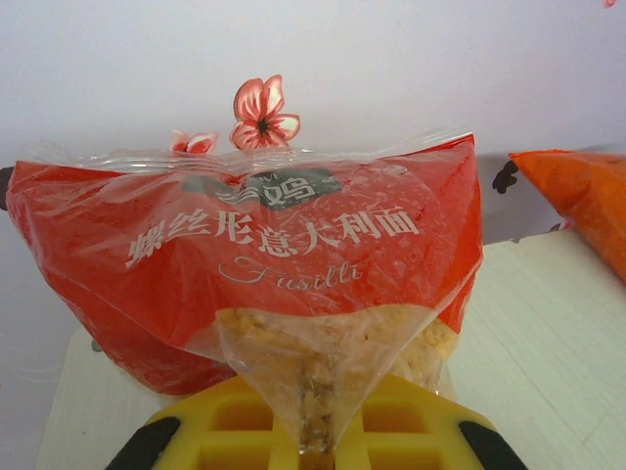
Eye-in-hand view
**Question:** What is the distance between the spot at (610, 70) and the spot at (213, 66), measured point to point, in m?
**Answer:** 0.382

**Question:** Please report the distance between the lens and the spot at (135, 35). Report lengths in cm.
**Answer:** 25.3

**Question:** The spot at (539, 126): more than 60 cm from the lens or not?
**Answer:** no

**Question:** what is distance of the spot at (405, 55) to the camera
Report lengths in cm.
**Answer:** 31.3

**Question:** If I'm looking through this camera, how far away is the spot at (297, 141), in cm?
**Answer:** 32.8

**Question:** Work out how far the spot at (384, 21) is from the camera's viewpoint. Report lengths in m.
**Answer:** 0.293

